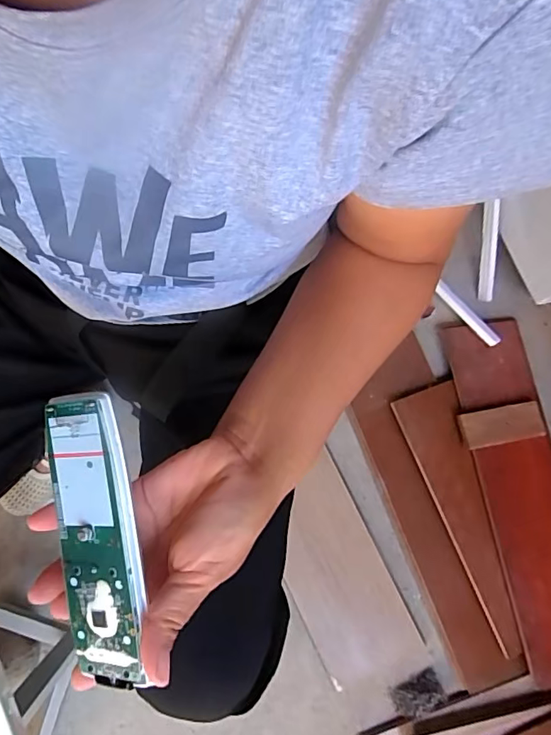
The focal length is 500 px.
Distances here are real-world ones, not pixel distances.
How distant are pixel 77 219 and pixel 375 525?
2.562 feet

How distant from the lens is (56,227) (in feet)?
0.868

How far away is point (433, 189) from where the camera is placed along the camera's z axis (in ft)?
0.825

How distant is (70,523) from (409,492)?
744 millimetres

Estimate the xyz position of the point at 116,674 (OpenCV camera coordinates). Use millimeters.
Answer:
(-88, 165, 251)

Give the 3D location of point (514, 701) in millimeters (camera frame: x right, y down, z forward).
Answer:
(379, 552, 875)

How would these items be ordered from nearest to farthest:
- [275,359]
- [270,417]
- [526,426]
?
[270,417] → [275,359] → [526,426]

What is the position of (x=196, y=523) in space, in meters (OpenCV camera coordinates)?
(-0.046, 0.086, 0.265)

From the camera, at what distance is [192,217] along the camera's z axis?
239 millimetres

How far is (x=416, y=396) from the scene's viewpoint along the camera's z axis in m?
0.960

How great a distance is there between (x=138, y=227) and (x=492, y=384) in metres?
0.862

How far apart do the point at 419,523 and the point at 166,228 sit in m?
0.791

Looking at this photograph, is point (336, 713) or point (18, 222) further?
point (336, 713)

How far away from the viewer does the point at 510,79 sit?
0.623ft

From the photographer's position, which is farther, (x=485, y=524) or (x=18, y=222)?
(x=485, y=524)

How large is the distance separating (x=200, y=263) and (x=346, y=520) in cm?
71.9

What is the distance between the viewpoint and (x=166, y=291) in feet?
1.166

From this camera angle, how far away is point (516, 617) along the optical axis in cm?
87.8

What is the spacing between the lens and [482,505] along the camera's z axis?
2.979 ft

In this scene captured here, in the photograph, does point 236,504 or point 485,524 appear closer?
point 236,504

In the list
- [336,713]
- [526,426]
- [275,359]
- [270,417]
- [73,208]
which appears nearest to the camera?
[73,208]

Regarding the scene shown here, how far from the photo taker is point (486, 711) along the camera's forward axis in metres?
0.849

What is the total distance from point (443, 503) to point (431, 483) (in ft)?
0.120
